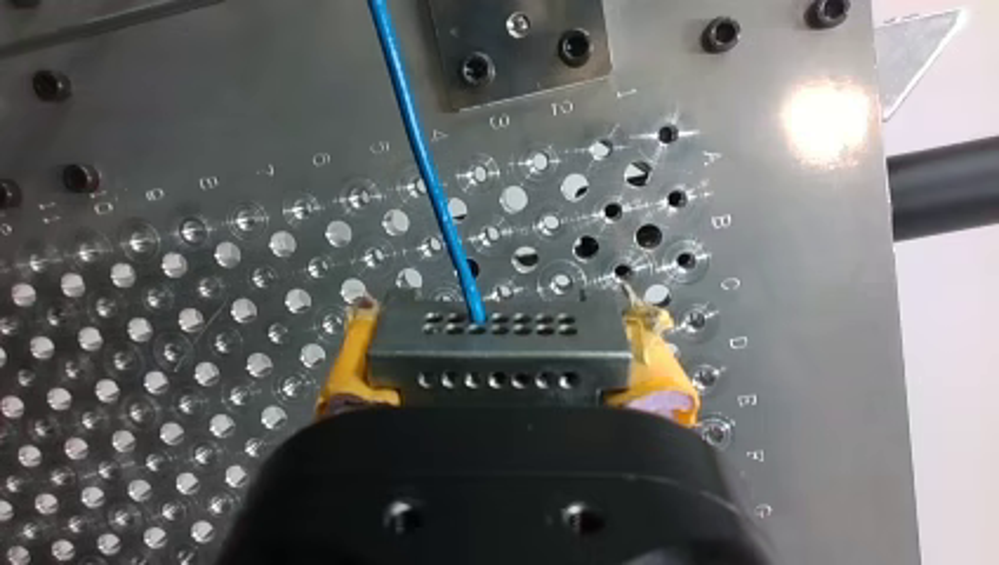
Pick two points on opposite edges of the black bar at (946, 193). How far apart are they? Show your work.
Real span ≈ 2.9 cm
Endpoints: (938, 149), (953, 230)
Span in the image = √((953 − 938)² + (230 − 149)²) = 82 px
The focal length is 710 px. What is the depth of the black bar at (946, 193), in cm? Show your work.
Depth = focal length × real span / span in the image = 710 × 2.9 / 82 = 25.1 cm
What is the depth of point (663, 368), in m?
0.118
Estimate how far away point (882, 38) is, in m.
0.232
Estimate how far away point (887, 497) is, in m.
0.258
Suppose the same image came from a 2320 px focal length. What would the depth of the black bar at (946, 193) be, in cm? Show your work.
Depth = focal length × real span / span in the image = 2320 × 2.9 / 82 = 82.0 cm
